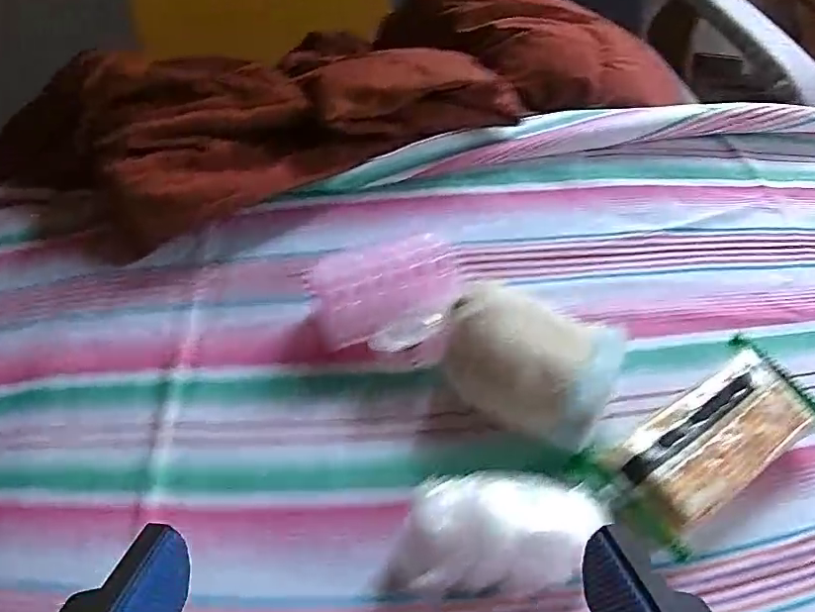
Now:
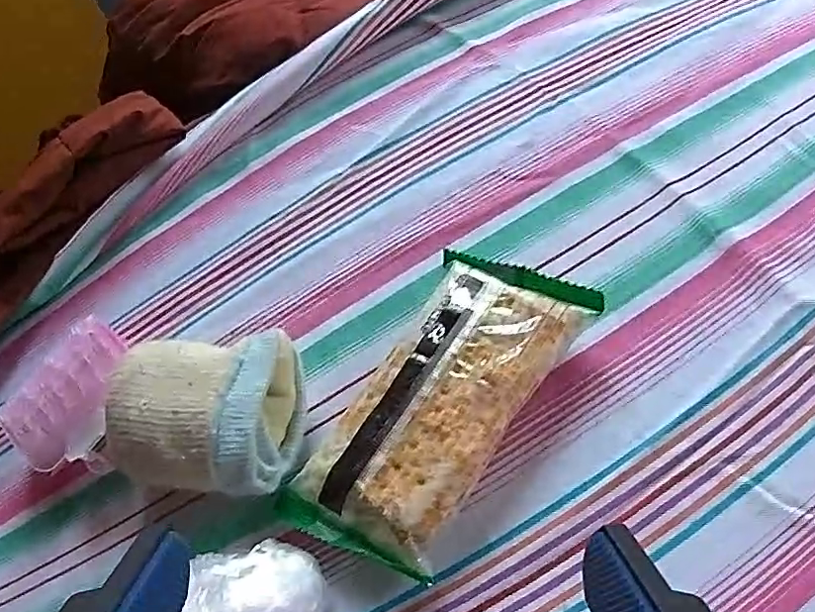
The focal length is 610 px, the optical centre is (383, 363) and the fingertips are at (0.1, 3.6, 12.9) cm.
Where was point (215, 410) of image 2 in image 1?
[579, 369]
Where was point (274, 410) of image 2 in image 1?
[603, 389]
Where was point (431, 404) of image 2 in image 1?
[720, 438]
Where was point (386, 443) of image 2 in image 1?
[685, 451]
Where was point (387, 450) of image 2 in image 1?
[685, 456]
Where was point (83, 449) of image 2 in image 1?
[398, 340]
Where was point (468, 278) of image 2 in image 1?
[759, 363]
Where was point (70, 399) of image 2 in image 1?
[395, 292]
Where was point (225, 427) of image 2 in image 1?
[582, 386]
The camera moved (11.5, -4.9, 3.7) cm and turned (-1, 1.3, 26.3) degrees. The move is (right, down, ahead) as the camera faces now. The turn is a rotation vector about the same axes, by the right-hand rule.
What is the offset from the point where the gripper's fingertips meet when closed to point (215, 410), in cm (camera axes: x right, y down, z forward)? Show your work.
Match in image 1: (579, 369)
Lens distortion: small
Without the rotation = (579, 369) rotated by (1, -1.3, -26.3) degrees = (545, 275)
Parallax in x = 545 - 215 = 330 px
Pixels from centre = 545 - 383 = 162 px
Depth = (focal length * move right - pixels from centre * move ahead) / parallax = (610 * 11.5 - 162 * 3.7) / 330 = (7015 - 599.4) / 330 = 6415.6 / 330 = 19.4 cm
Right of the camera = (x - centre x) * depth / focal length = (215 - 383) * 19.4 / 610 = -5.3 cm
Down from the camera = (y - centre y) * depth / focal length = (410 - 363) * 19.4 / 610 = 1.5 cm
Offset = (right, down, depth) - fingertips = (-5.3, 1.5, 19.4) - (0.1, 3.6, 12.9) = (-5.4, -2.1, 6.5) cm
Between the fingers? no
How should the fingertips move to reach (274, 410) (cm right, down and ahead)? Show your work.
Match in image 1: (603, 389)
Lens distortion: small
Without the rotation = (603, 389) rotated by (1, -1.3, -26.3) degrees = (575, 282)
Parallax in x = 575 - 274 = 301 px
Pixels from centre = 575 - 383 = 192 px
Depth = (focal length * move right - pixels from centre * move ahead) / parallax = (610 * 11.5 - 192 * 3.7) / 301 = (7015 - 710.4) / 301 = 6304.6 / 301 = 20.9 cm
Right of the camera = (x - centre x) * depth / focal length = (274 - 383) * 20.9 / 610 = -3.7 cm
Down from the camera = (y - centre y) * depth / focal length = (410 - 363) * 20.9 / 610 = 1.6 cm
Offset = (right, down, depth) - fingertips = (-3.7, 1.6, 20.9) - (0.1, 3.6, 12.9) = (-3.8, -2.0, 8.0) cm
Between the fingers? no
